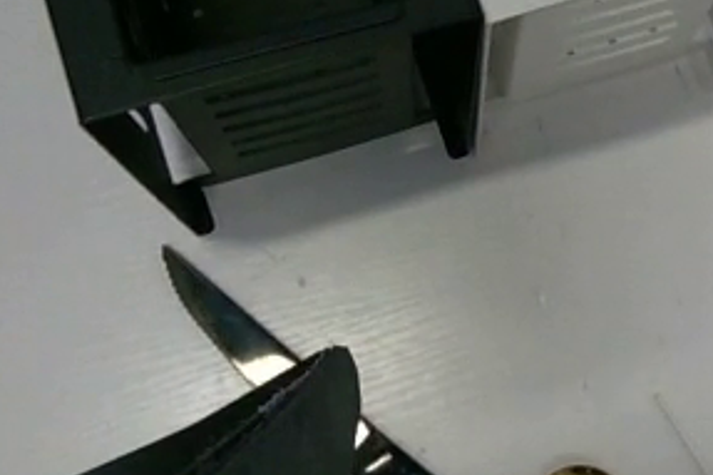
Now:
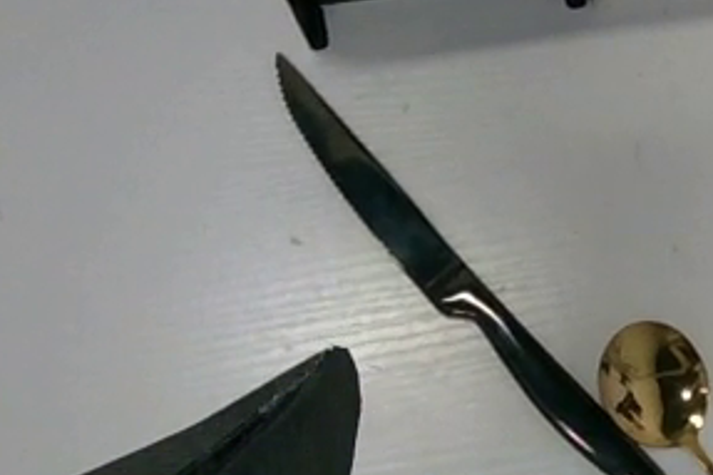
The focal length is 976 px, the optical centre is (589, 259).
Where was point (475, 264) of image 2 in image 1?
[392, 432]
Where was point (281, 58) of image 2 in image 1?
[169, 250]
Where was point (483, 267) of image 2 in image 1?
[399, 433]
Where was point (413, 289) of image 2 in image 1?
hidden
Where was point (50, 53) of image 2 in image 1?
out of view
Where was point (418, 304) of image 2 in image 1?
out of view
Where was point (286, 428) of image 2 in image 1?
on the gripper
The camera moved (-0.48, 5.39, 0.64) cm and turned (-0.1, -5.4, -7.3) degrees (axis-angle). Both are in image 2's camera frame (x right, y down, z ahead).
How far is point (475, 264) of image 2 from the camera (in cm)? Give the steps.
Same point in image 1: (392, 432)
Lens distortion: small
Without the rotation = (392, 432) rotated by (0.1, 5.4, 7.3) degrees = (466, 407)
Parallax in y = 407 − 264 = 143 px
Pixels from centre = 407 − 259 = 148 px
Depth = (focal length × move down − pixels from centre × move ahead) / parallax = (976 × 5.39 − 148 × 0.64) / 143 = (5260.64 − 94.72) / 143 = 5165.92 / 143 = 36.1 cm
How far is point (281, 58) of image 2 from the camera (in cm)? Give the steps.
Same point in image 1: (169, 250)
Lens distortion: small
Without the rotation = (169, 250) rotated by (0.1, 5.4, 7.3) degrees = (278, 203)
Parallax in y = 203 − 58 = 145 px
Pixels from centre = 203 − 259 = -56 px
Depth = (focal length × move down − pixels from centre × move ahead) / parallax = (976 × 5.39 − (-56) × 0.64) / 145 = (5260.64 − (-35.84)) / 145 = 5296.48 / 145 = 36.5 cm
